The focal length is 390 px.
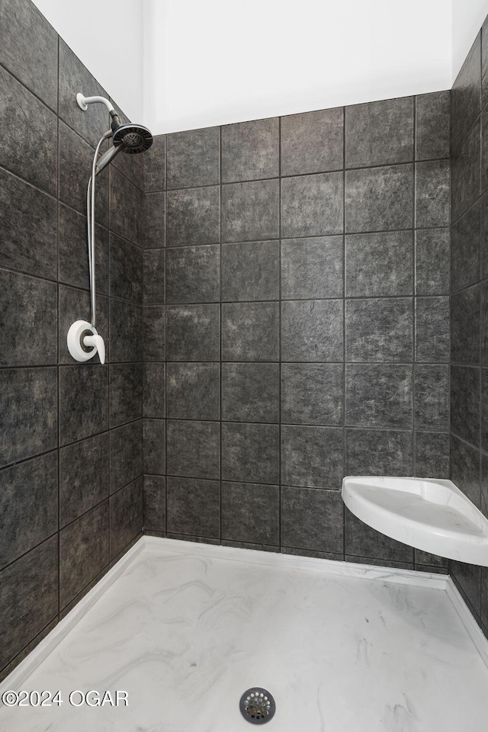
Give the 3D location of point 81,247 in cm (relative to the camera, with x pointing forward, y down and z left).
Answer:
(144, -44, 60)

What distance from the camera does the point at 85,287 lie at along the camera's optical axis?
146cm

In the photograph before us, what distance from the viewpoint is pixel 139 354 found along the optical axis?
189 cm

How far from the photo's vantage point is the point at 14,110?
1.13 metres

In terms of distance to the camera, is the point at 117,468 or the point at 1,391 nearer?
the point at 1,391

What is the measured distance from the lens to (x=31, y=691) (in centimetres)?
111

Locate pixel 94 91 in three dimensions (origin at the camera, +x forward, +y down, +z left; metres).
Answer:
(1.52, -1.08, 0.58)

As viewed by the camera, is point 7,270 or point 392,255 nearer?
point 7,270

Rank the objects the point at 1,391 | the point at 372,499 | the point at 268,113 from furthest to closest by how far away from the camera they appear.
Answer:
the point at 268,113, the point at 372,499, the point at 1,391

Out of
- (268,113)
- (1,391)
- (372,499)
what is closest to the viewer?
(1,391)

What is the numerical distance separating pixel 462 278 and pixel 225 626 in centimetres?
154

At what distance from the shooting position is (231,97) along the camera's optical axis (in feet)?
5.99

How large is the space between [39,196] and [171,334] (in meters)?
0.82

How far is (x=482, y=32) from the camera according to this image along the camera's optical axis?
4.33 feet

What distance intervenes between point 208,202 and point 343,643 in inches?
72.6

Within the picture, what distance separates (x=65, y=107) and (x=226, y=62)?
891 millimetres

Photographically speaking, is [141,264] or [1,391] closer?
[1,391]

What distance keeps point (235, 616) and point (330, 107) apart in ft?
6.93

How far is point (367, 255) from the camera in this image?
1662mm

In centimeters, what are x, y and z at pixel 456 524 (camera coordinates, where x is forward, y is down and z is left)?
(129, 53, -70)

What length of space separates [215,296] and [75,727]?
1.53 meters

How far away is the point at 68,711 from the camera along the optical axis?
3.46ft

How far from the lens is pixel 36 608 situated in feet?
4.01
